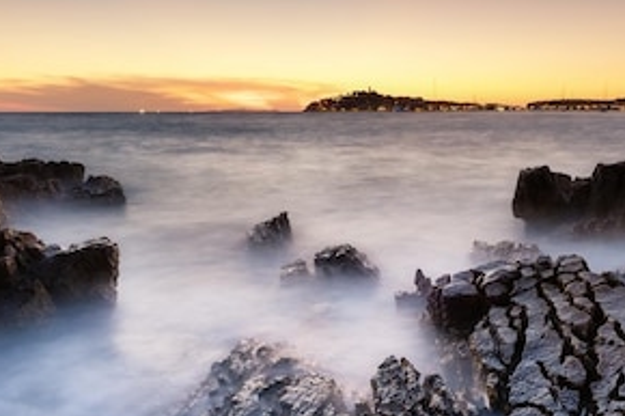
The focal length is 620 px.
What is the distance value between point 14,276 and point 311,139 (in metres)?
57.7

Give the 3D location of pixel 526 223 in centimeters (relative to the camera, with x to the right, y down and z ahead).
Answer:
(599, 42, 1652)

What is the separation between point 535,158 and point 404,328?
103 ft

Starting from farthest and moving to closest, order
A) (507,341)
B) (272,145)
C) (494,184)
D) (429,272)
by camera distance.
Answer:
(272,145) → (494,184) → (429,272) → (507,341)

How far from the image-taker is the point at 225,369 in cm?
841

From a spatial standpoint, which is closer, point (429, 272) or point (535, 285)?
point (535, 285)

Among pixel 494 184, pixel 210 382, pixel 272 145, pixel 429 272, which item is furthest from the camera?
pixel 272 145

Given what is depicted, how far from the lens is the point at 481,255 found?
13.7 meters

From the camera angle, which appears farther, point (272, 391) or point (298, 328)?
point (298, 328)

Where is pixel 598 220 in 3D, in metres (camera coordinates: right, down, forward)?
(6.92, 0.31, 14.10)

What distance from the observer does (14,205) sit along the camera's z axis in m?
22.1

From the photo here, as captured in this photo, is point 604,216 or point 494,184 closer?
point 604,216

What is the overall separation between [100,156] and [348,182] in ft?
75.7

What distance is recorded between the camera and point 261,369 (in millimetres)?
8082

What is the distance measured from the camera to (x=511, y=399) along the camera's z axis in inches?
225

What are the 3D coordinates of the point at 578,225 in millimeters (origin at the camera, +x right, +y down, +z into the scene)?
(6553, 419, 14386)

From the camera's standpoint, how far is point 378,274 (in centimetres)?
1298

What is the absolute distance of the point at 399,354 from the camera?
337 inches

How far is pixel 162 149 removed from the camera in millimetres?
53876

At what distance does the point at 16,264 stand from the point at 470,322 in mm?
8014

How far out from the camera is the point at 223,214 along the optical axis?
2427 cm

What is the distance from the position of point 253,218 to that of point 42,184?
7360mm

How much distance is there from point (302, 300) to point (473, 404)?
20.2ft
